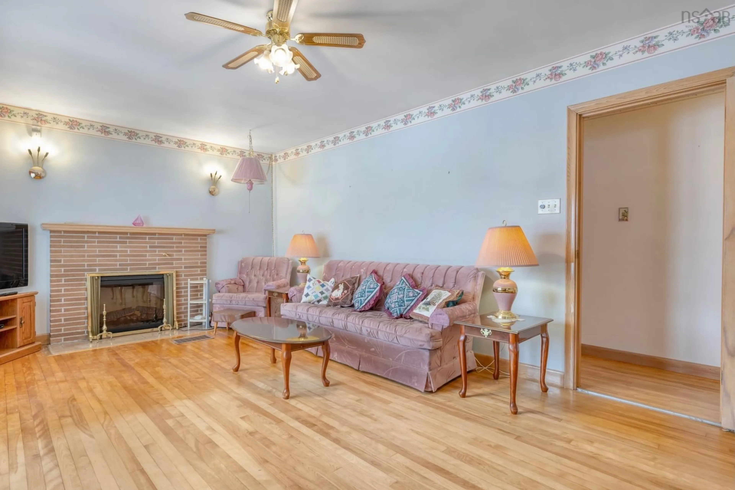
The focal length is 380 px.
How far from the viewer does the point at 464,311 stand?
297 cm

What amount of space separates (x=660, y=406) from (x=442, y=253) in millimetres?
1999

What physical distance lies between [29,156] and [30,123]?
345 millimetres

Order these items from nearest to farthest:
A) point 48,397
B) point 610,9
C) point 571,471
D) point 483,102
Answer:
point 571,471 < point 610,9 < point 48,397 < point 483,102

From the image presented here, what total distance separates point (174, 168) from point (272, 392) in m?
3.57

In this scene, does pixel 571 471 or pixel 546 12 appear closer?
pixel 571 471

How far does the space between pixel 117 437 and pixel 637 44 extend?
4167 mm

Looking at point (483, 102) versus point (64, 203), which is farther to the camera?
point (64, 203)

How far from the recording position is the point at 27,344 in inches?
152

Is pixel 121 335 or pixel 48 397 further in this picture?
pixel 121 335

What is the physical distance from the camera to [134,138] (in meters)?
4.71

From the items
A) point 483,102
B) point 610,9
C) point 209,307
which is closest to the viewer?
point 610,9

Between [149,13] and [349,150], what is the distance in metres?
2.70

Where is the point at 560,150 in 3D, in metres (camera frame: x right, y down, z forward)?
(1.53, -0.74, 3.01)

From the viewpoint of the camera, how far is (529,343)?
321 centimetres

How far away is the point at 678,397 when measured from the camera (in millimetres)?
2740

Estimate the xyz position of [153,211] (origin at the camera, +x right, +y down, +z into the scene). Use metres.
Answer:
(-2.74, -0.43, 4.86)

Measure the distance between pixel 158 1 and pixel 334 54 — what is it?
1151 mm

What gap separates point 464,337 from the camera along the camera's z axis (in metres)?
2.77

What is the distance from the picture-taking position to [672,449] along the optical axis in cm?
205

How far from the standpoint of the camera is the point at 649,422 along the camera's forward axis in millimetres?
2373

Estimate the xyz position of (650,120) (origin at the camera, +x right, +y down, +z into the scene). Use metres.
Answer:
(2.62, -1.15, 3.52)

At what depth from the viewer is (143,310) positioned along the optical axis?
4895 mm
